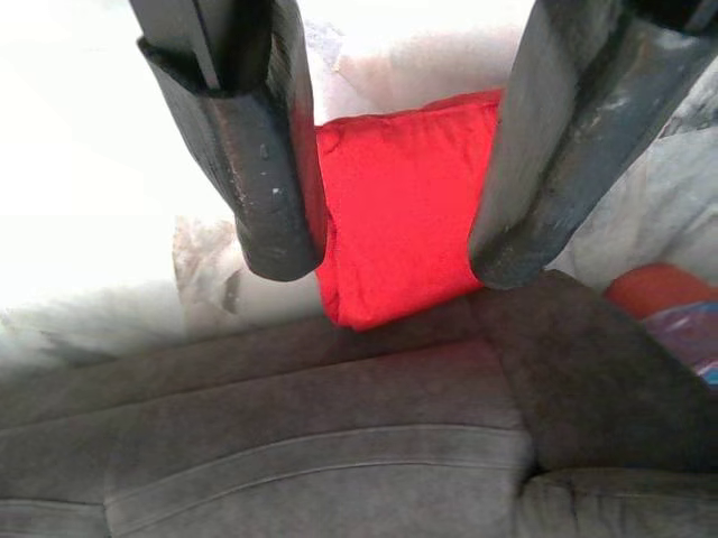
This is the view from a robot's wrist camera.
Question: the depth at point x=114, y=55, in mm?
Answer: Estimated at 592 mm.

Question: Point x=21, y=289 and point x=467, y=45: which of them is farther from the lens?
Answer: Point x=21, y=289 sits farther back.

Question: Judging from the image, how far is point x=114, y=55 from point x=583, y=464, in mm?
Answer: roughly 763 mm

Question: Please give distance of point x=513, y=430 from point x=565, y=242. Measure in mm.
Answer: Around 461 mm, point to point.

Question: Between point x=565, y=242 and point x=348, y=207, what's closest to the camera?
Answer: Closer: point x=565, y=242

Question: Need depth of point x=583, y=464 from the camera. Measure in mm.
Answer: About 453 mm from the camera.

